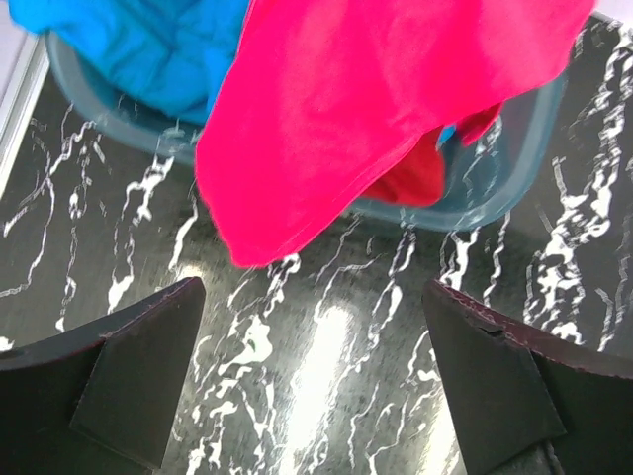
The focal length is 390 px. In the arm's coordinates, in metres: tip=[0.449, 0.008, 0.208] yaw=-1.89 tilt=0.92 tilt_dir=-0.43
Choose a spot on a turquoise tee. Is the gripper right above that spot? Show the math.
Turquoise tee: at (138, 49)
Where the gripper would land: (283, 273)
Error right in the image ≈ -0.112 m
Error up in the image ≈ 0.165 m
Image right, in the arm's axes = (cos(yaw), sin(yaw)) = (cos(-1.89), sin(-1.89)) = (-0.314, -0.949)
Image up, in the arm's axes = (-sin(yaw), cos(yaw)) = (0.949, -0.314)
Move = error right × image right + error up × image up = -0.112 × (-0.314, -0.949) + 0.165 × (0.949, -0.314) = (0.192, 0.054) m
Goal = tip + move = (0.449, 0.008) + (0.192, 0.054) = (0.641, 0.062) m
Distance to move = √(0.192² + 0.054²) = 0.199 m
Lined up (within 0.02 m)? 0.199 ≥ 0.02, so no
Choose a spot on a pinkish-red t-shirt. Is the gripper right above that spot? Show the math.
Pinkish-red t-shirt: at (376, 109)
Where the gripper would land: (283, 273)
Error right in the image ≈ 0.042 m
Error up in the image ≈ 0.096 m
Image right, in the arm's axes = (cos(yaw), sin(yaw)) = (cos(-1.89), sin(-1.89)) = (-0.314, -0.949)
Image up, in the arm's axes = (-sin(yaw), cos(yaw)) = (0.949, -0.314)
Move = error right × image right + error up × image up = 0.042 × (-0.314, -0.949) + 0.096 × (0.949, -0.314) = (0.078, -0.070) m
Goal = tip + move = (0.449, 0.008) + (0.078, -0.070) = (0.527, -0.062) m
Distance to move = √(0.078² + (-0.070)²) = 0.105 m
Lined up (within 0.02 m)? 0.105 ≥ 0.02, so no
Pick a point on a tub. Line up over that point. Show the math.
Tub: at (504, 188)
Where the gripper would land: (283, 273)
Error right in the image ≈ 0.163 m
Error up in the image ≈ 0.069 m
Image right, in the arm's axes = (cos(yaw), sin(yaw)) = (cos(-1.89), sin(-1.89)) = (-0.314, -0.949)
Image up, in the arm's axes = (-sin(yaw), cos(yaw)) = (0.949, -0.314)
Move = error right × image right + error up × image up = 0.163 × (-0.314, -0.949) + 0.069 × (0.949, -0.314) = (0.014, -0.176) m
Goal = tip + move = (0.449, 0.008) + (0.014, -0.176) = (0.463, -0.168) m
Distance to move = √(0.014² + (-0.176)²) = 0.177 m
Lined up before the move (within 0.02 m)? 0.177 ≥ 0.02, so no
